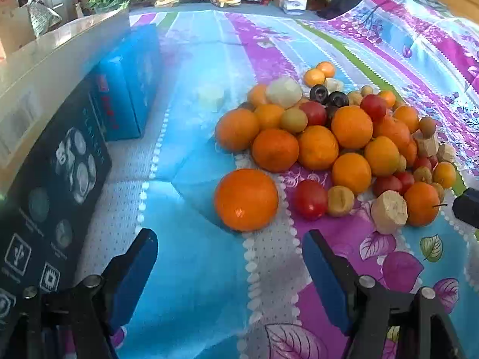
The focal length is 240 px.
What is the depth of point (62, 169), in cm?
11.4
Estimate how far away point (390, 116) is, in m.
0.198
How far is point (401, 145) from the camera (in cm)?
18.8
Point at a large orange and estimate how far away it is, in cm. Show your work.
Pixel: (246, 194)
Edges: (213, 200), (278, 200)
Size in the image = 278 − 213 = 65 px
Physical size ≈ 4.2 cm
Distance = focal length × physical size / size in the image = 240 × 4.2 / 65 = 15.5 cm
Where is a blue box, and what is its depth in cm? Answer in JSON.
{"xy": [127, 75], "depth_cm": 17.4}
